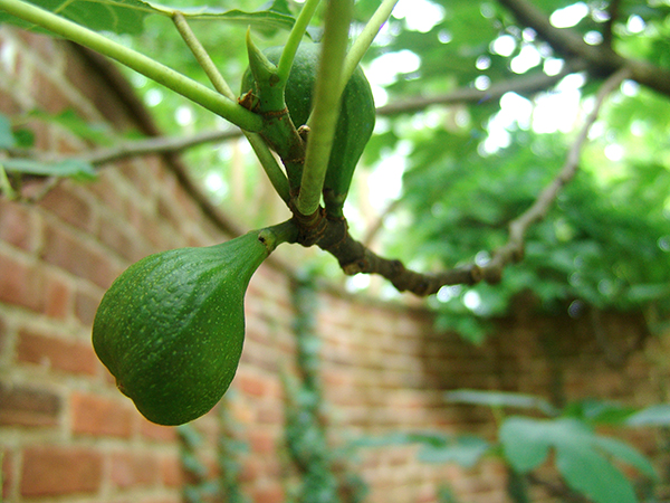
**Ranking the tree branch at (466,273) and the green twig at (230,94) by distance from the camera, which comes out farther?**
The tree branch.

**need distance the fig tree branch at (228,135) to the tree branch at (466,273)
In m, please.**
0.298 m.

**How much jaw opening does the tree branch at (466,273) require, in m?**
0.008 m.

